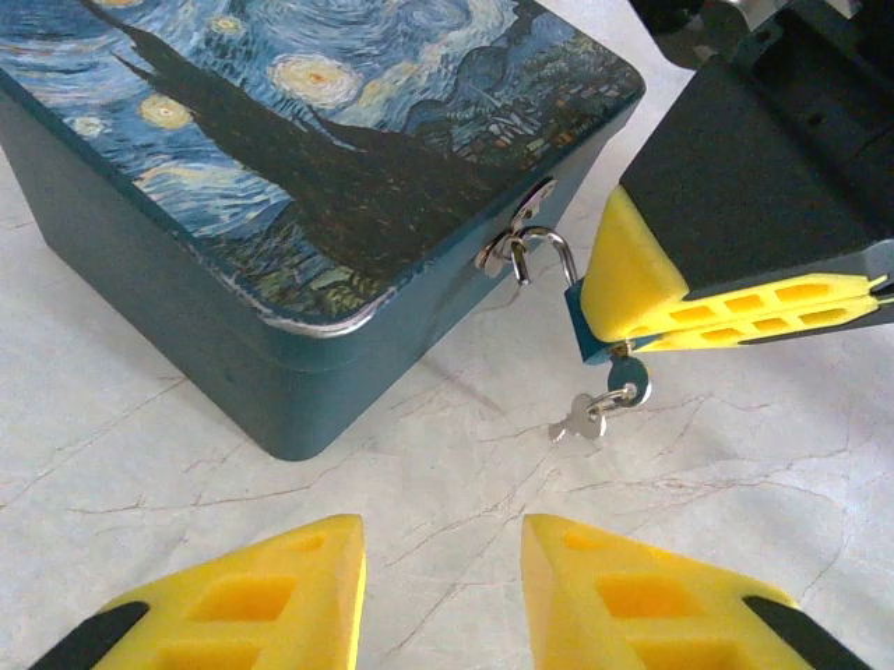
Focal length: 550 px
Should the TCP slide left or right to align with the starry-night tin @ (x=281, y=168)?

Left

quick check: the key @ (x=622, y=380) left or right of the tool tip

Right

For alignment with the starry-night tin @ (x=281, y=168), how much vertical motion in the tool frame does the gripper need in inches?

Up by 2.1in

Would the gripper still be short of the key @ (x=622, y=380) after advancing 2in in the direction it points?

Yes

What forward advance puts the fingertips level with the starry-night tin @ (x=281, y=168) in inches?

2.3in

